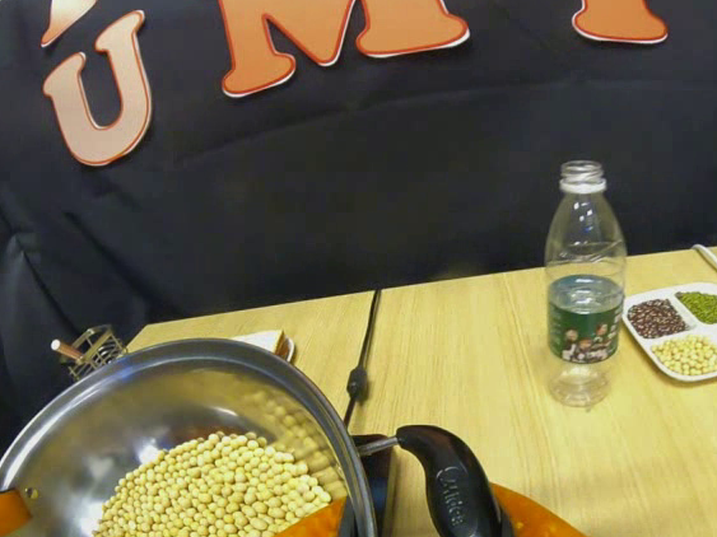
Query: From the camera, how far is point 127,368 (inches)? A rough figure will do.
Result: In this image, the depth of point 127,368 is roughly 9 inches.
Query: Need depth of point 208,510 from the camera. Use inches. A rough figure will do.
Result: The estimated depth of point 208,510 from the camera is 7 inches.
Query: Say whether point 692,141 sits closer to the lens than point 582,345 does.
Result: no
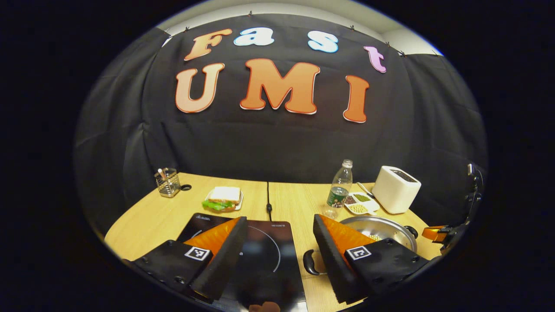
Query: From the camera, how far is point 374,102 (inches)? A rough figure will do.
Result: In this image, the depth of point 374,102 is roughly 23 inches.
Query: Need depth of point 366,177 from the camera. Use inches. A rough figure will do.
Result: The estimated depth of point 366,177 from the camera is 26 inches.
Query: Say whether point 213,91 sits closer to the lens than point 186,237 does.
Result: no
